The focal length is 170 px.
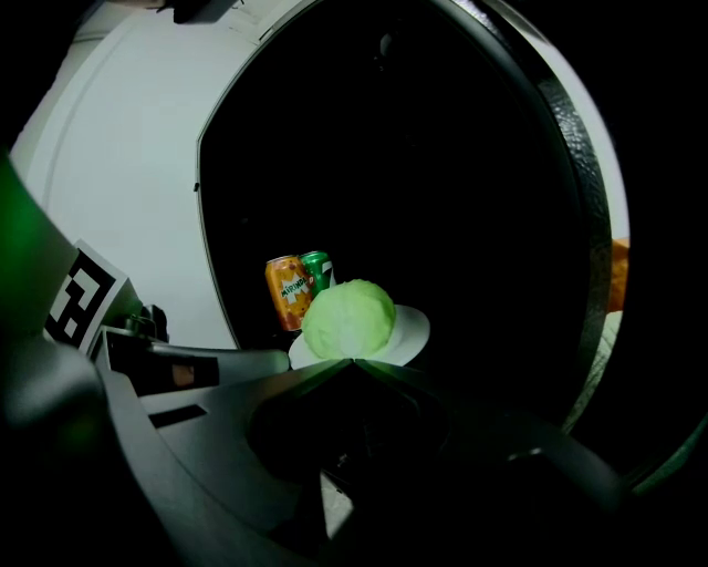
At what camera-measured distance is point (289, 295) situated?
9.00 inches

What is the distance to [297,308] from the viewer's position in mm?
232

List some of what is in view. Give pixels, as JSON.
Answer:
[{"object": "cabbage", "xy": [349, 318]}, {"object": "green can", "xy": [318, 269]}]

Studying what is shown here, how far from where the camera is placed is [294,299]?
0.23 m
